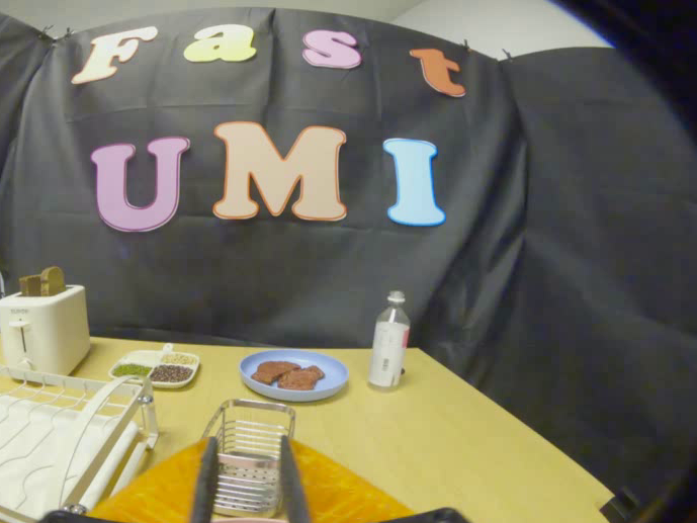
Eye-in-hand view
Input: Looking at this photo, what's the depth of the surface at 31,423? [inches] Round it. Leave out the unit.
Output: 9
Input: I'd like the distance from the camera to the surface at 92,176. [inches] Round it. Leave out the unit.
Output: 28
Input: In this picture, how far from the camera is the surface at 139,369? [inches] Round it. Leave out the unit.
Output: 19
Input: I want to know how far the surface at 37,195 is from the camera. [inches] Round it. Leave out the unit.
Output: 26
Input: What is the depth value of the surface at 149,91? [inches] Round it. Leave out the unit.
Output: 29
